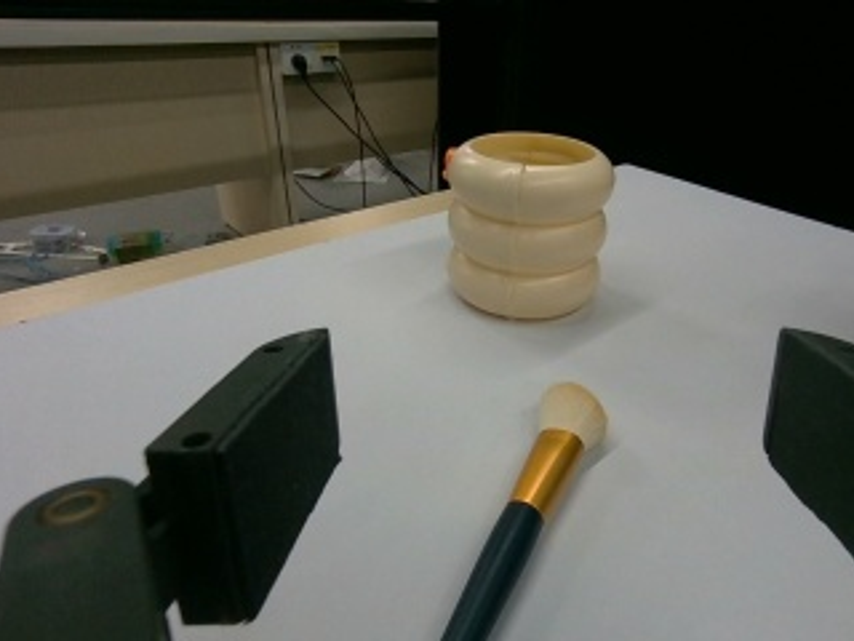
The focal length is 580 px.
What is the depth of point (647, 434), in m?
0.289
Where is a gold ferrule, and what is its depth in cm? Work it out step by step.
Position in the image: (556, 450)
Edge pixels: (525, 461), (567, 480)
Size in pixels = √((567 - 525)² + (480 - 461)²) = 46 px
True size ≈ 1.9 cm
Depth = focal length × true size / size in pixels = 580 × 1.9 / 46 = 24.0 cm
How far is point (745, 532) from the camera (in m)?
0.240
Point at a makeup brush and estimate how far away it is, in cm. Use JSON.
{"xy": [572, 415], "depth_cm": 26.7}
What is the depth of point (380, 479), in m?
0.251
